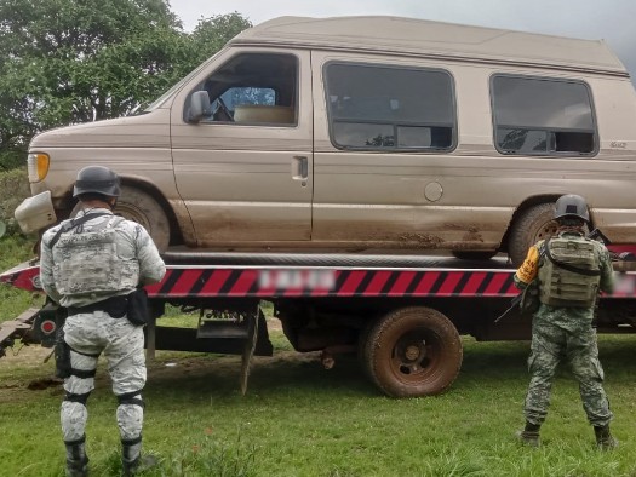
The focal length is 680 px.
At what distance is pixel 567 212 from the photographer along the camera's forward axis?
416 cm

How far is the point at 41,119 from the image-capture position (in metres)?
15.9

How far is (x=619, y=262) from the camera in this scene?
5.66m

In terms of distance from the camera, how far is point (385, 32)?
5288 mm

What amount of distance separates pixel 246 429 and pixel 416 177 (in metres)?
2.20

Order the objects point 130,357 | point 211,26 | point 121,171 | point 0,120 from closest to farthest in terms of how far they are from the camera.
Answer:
1. point 130,357
2. point 121,171
3. point 0,120
4. point 211,26

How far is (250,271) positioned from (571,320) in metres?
2.16

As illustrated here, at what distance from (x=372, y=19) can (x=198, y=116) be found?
5.18 ft

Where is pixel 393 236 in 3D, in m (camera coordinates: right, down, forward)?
(0.58, -0.01, 5.23)

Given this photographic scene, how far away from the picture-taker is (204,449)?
3646mm

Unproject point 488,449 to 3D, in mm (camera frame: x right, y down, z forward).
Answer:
(1018, 1260, 4041)

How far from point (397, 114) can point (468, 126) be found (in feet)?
1.87

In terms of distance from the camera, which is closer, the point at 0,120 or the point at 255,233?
the point at 255,233

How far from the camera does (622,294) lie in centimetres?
547

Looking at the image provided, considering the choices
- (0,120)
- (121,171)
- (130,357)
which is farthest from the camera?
(0,120)

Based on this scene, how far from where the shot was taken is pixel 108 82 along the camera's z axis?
16715 millimetres

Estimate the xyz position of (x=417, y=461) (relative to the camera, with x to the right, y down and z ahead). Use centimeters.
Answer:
(56, 126, 385)

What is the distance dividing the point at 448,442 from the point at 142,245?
2.16m

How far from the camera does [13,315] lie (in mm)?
9088

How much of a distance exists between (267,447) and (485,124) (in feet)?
9.71

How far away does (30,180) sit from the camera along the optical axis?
15.7 ft

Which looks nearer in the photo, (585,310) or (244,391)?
(585,310)

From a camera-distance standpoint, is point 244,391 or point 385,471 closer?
point 385,471
